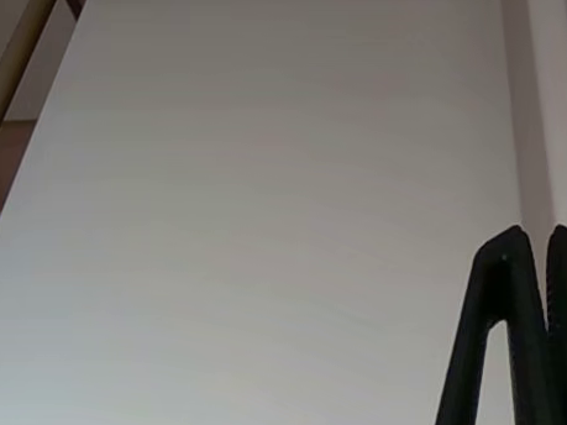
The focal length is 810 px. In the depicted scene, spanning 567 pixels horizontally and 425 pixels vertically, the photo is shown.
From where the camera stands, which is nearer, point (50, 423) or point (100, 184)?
point (50, 423)

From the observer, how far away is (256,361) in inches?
12.53

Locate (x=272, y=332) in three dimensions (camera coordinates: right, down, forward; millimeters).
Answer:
(-4, 48, 326)

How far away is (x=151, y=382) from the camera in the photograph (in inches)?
12.69

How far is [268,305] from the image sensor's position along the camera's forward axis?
33.5cm

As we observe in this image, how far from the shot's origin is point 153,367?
0.33 meters

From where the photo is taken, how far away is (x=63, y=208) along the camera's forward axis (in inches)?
15.62

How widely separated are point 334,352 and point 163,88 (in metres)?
0.19

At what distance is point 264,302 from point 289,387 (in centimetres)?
4.3

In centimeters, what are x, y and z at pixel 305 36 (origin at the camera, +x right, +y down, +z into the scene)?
(1.4, -9.4, 45.5)

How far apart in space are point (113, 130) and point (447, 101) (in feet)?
0.54

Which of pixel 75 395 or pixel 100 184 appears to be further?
pixel 100 184

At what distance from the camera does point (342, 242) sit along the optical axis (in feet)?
1.15

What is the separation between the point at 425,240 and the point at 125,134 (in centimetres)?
16.6

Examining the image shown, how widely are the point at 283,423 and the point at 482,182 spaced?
14.1 cm

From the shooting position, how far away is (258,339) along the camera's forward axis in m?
0.33

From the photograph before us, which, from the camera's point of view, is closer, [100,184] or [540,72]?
[540,72]

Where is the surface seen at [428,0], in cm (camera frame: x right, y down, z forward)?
(8.1, -11.8, 45.7)

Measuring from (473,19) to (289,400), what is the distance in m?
0.24

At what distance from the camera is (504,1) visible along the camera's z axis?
409 millimetres

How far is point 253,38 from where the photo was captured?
18.16 inches
